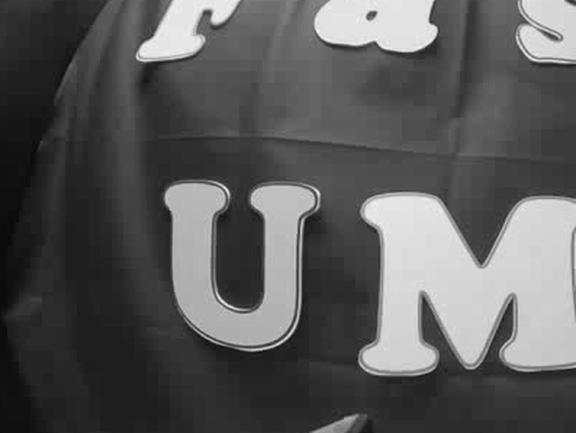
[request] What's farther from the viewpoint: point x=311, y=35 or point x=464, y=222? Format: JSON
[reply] {"value": "point x=311, y=35"}
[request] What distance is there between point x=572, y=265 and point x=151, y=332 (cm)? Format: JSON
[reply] {"value_cm": 69.6}
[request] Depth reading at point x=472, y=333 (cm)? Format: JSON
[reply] {"value_cm": 59.1}
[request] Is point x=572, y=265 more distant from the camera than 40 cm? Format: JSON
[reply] {"value": true}
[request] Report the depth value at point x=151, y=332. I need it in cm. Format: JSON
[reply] {"value_cm": 77.4}
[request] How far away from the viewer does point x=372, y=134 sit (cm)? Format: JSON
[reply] {"value_cm": 70.6}
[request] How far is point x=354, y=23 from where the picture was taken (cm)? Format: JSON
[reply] {"value_cm": 76.5}
